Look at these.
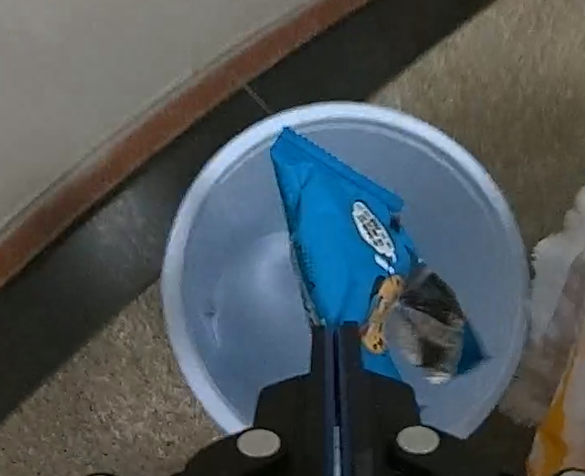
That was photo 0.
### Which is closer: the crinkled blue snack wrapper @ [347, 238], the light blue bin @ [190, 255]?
the crinkled blue snack wrapper

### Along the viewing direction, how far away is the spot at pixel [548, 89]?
69.8 cm

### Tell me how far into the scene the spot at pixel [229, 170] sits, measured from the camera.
33.1 cm

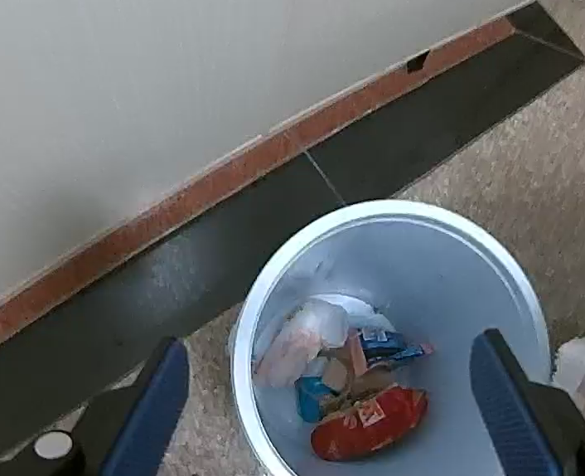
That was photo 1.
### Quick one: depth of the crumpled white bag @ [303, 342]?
56.1 cm

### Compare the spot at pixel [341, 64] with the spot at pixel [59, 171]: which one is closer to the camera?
the spot at pixel [59, 171]

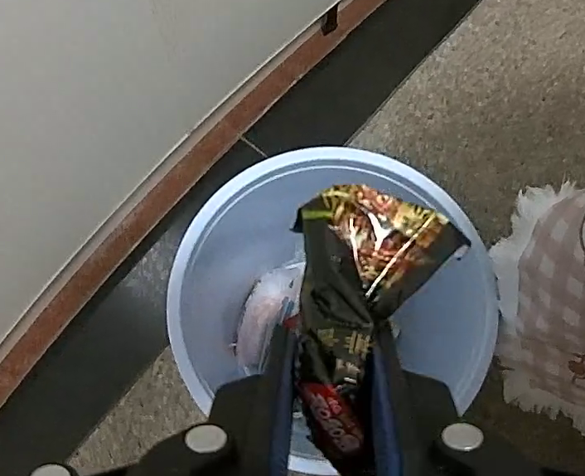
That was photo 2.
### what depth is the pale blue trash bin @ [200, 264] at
40.2 cm

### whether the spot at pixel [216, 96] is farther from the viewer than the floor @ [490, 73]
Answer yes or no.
no

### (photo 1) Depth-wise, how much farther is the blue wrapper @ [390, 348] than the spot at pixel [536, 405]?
47.5 cm

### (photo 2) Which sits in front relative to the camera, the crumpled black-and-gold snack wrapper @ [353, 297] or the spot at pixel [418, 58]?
the crumpled black-and-gold snack wrapper @ [353, 297]

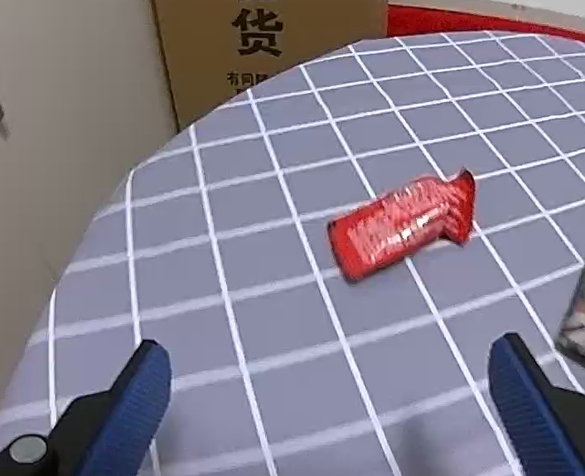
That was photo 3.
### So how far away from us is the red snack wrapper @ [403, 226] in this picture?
20.9 cm

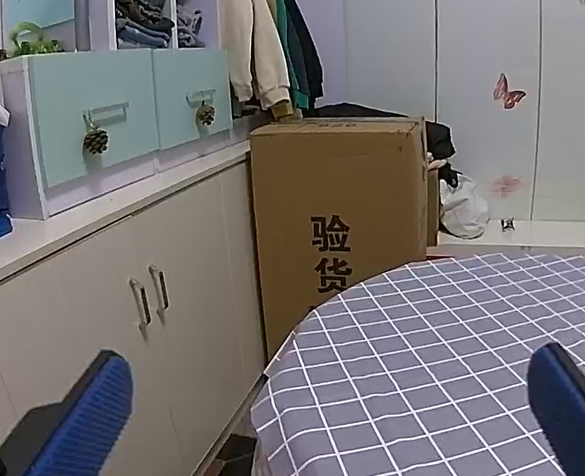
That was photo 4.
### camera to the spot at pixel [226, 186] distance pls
129.1 cm

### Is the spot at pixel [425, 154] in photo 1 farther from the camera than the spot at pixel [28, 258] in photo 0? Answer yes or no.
yes

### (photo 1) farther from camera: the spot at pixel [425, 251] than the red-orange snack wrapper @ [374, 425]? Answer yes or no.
no

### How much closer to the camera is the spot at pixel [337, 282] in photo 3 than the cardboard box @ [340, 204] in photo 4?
110.6 cm

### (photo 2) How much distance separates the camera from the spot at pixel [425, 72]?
72.6 cm

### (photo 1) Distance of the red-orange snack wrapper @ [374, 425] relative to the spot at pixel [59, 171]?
38.9 cm

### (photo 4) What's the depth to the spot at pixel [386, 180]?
125.9 cm

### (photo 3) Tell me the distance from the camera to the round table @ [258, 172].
25.5 cm

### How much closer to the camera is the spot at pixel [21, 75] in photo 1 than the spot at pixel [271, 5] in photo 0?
27.4 cm

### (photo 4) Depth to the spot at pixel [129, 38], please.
103.2 cm

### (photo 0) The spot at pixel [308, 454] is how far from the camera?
8.3 cm

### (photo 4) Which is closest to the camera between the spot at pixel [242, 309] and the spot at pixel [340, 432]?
the spot at pixel [340, 432]

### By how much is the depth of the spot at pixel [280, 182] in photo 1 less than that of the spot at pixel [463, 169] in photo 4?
120.0 cm

